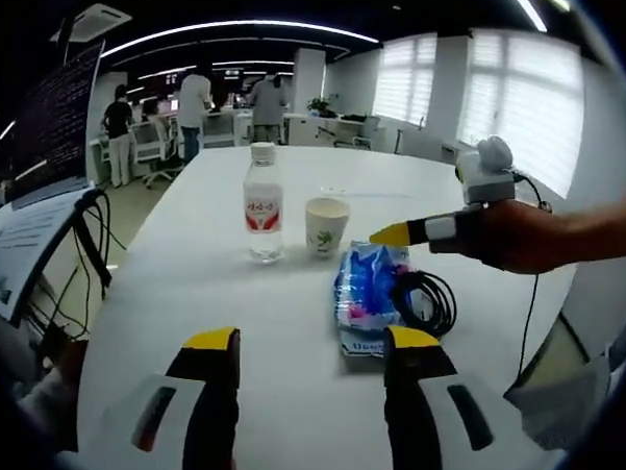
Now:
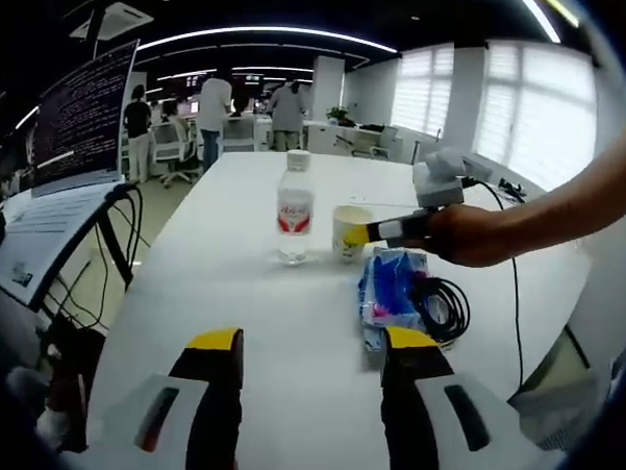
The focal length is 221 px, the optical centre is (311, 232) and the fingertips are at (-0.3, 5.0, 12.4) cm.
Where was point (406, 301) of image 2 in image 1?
[386, 299]
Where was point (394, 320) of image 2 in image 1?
[372, 321]
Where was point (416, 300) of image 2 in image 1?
[396, 297]
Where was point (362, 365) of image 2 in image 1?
[340, 369]
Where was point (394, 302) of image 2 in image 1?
[372, 301]
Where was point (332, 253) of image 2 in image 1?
[307, 250]
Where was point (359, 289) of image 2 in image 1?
[335, 287]
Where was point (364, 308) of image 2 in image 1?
[339, 309]
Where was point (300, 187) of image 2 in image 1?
[269, 181]
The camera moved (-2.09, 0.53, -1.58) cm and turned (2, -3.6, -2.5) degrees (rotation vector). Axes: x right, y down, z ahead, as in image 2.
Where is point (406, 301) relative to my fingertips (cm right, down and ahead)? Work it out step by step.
In image 1: (386, 299)
Lens distortion: too large to triangulate
Depth by eye ≈ 25.4 cm
Right of the camera ≈ 12.2 cm
Down from the camera ≈ 8.8 cm
Offset = (right, down, depth) - fingertips = (12.2, 8.8, 25.4) - (-0.3, 5.0, 12.4) = (12.5, 3.8, 13.0) cm
Between the fingers? no
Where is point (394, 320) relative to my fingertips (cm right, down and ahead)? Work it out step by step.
In image 1: (372, 321)
Lens distortion: too large to triangulate
Depth by eye ≈ 23.9 cm
Right of the camera ≈ 10.0 cm
Down from the camera ≈ 10.6 cm
Offset = (right, down, depth) - fingertips = (10.0, 10.6, 23.9) - (-0.3, 5.0, 12.4) = (10.3, 5.6, 11.5) cm
Between the fingers? no
